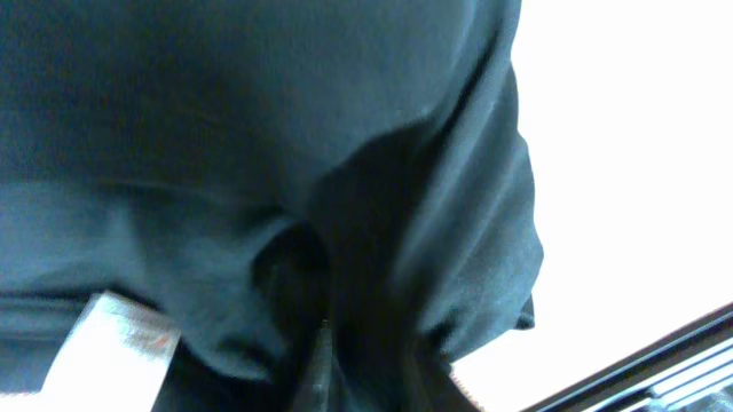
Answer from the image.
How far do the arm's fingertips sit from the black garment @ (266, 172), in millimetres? 72 mm
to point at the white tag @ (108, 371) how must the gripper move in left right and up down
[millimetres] left by 99 mm, down by 47 mm
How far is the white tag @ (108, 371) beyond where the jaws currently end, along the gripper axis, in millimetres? 29 mm
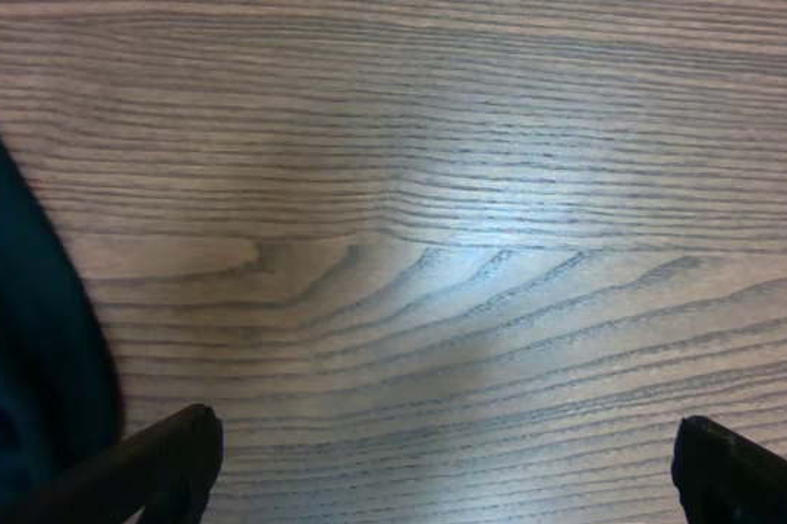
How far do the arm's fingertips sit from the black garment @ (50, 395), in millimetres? 150 mm
